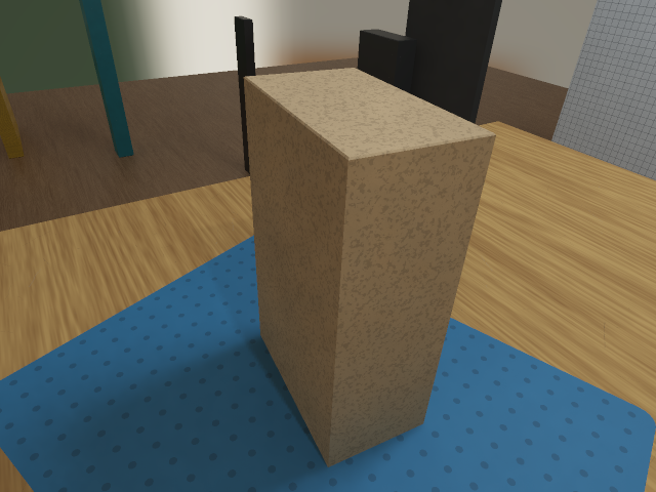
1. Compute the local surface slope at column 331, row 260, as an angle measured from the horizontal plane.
90°.
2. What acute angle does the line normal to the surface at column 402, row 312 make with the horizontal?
0°.
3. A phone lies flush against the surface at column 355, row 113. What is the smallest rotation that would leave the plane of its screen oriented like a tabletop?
0°.
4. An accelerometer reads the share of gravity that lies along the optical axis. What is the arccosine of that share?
56°.
